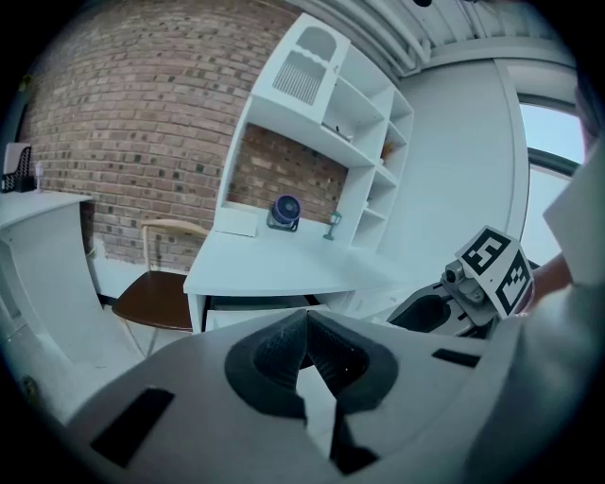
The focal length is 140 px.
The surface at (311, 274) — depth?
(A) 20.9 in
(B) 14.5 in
(B)
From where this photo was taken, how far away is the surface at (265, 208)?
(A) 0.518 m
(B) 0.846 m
(B)
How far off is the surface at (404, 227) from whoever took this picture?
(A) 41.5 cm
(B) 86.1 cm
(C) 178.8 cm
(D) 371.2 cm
(B)
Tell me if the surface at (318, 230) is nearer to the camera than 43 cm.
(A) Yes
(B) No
(B)
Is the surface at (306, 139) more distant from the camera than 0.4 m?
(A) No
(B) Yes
(B)
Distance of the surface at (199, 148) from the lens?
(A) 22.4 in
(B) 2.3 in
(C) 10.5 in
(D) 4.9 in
(A)
